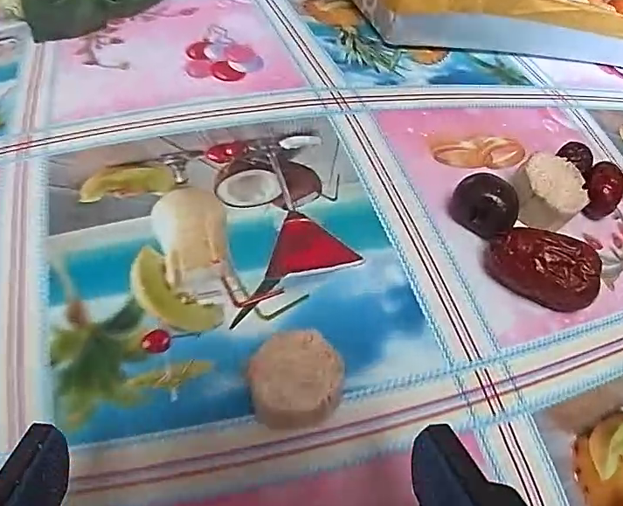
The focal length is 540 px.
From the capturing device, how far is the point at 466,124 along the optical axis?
256 millimetres

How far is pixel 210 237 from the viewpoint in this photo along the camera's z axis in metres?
0.190

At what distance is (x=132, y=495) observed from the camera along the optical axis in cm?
12.9

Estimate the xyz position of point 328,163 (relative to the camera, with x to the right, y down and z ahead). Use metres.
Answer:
(0.007, -0.037, 0.222)

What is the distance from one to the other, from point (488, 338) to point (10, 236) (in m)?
0.178

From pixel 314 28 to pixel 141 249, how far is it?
0.191m

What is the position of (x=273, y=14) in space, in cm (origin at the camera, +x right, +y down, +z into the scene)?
(-2.0, -14.9, 31.2)

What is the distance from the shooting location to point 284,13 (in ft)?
1.027

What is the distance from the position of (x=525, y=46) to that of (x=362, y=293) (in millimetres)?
235

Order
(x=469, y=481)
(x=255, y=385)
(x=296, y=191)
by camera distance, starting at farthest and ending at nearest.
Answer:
(x=296, y=191), (x=255, y=385), (x=469, y=481)

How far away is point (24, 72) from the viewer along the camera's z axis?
0.251m

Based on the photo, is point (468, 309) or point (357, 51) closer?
point (468, 309)

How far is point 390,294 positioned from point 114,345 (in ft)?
0.307

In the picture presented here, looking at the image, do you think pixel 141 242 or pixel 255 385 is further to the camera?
pixel 141 242

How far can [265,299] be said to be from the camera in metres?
0.176

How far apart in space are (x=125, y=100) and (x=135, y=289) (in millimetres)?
112

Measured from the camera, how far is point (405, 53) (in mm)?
298

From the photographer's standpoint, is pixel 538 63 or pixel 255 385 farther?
pixel 538 63

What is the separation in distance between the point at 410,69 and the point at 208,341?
19.8cm

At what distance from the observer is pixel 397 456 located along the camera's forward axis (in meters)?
0.147

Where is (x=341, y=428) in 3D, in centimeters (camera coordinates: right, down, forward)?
(0.9, 5.1, 15.1)

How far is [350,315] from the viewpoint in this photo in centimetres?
17.7

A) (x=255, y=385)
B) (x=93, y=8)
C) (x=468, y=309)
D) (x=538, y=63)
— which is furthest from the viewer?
(x=538, y=63)
